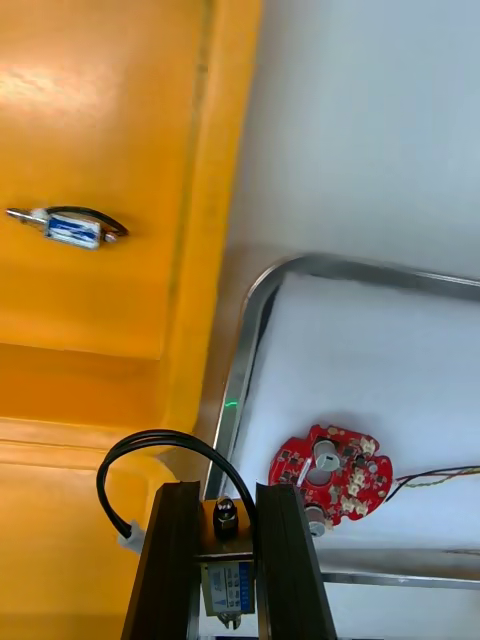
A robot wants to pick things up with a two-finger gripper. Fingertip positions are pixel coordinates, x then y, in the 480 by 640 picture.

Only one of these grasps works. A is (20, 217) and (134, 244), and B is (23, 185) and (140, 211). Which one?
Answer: A

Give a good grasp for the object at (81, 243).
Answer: [[74, 260], [83, 193]]

